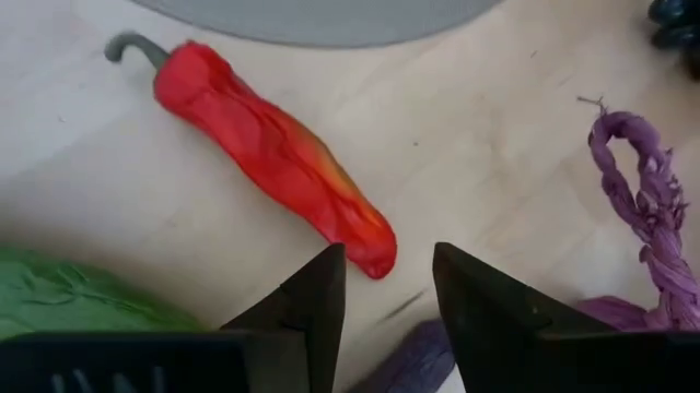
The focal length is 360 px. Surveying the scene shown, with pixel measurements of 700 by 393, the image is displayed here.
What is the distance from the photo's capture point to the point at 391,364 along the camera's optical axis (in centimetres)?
17.8

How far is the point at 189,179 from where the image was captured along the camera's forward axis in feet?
0.52

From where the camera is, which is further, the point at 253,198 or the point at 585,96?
the point at 585,96

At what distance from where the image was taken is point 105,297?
0.12 metres

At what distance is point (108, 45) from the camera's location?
0.494ft

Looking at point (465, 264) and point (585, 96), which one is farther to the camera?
point (585, 96)

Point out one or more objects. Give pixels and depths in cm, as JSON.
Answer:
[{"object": "long red pepper", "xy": [275, 154], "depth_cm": 14.2}, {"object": "cucumber", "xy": [66, 295], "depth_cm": 11.6}]

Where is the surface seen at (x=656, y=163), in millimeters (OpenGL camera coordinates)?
(136, 17, -157)

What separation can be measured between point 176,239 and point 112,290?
3.7 cm

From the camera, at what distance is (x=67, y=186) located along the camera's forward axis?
5.65 inches

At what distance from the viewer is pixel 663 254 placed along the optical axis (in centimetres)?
16.0

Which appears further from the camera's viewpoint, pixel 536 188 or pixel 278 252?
pixel 536 188

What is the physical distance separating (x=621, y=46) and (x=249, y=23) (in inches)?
10.34

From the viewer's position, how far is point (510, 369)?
2.33 inches

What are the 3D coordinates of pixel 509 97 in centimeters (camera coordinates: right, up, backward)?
(9.8, 6.5, -22.2)

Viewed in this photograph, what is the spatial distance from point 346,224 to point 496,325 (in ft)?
0.31

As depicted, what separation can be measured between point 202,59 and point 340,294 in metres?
0.10

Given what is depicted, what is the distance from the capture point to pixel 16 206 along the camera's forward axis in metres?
0.14
